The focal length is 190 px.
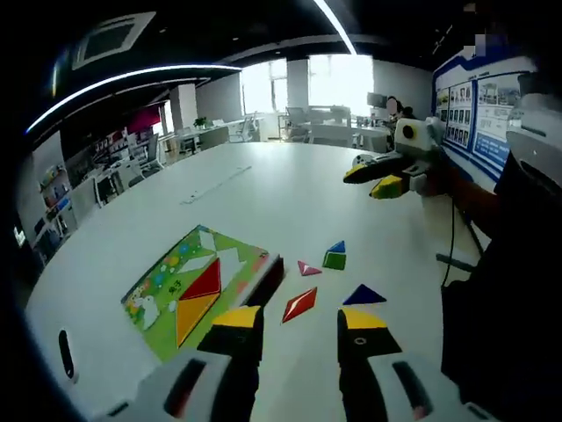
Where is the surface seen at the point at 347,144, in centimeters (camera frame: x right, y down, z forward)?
(57.7, -89.6, 184.9)

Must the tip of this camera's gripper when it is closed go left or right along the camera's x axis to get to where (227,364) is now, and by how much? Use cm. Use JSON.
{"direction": "left", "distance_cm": 2.4}

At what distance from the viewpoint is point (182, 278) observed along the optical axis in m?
0.219

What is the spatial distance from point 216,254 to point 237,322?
0.191 metres

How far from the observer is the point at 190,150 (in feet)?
11.658

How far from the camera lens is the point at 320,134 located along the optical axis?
1.871 meters

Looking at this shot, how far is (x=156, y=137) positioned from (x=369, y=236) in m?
2.762

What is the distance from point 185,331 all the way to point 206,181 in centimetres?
52.5

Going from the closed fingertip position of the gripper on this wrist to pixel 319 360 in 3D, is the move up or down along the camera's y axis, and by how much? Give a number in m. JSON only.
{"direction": "down", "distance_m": 0.090}

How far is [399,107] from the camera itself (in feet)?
8.636

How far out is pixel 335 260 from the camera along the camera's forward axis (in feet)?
0.897

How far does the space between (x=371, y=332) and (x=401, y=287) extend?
7.20 inches

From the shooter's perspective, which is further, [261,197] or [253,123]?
[253,123]

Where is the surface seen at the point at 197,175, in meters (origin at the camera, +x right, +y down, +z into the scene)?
(-0.386, -0.200, 0.641)

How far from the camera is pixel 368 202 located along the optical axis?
0.413 meters

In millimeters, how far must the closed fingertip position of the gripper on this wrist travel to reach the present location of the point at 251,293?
96

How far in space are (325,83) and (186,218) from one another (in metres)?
4.419

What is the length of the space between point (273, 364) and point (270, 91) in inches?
200.74

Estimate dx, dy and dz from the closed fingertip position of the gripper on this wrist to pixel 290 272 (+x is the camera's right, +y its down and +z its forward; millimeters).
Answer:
(-4, 16, 134)

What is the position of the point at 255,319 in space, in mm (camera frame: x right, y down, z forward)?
(-22, 52, 93)

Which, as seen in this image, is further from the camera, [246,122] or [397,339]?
[246,122]

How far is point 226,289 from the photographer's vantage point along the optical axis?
205 millimetres

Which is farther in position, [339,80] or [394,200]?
[339,80]

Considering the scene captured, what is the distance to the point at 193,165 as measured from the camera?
774 mm

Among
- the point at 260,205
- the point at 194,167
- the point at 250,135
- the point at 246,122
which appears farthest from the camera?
the point at 250,135

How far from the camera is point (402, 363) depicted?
51 mm

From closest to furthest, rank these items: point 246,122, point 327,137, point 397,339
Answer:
1. point 397,339
2. point 327,137
3. point 246,122
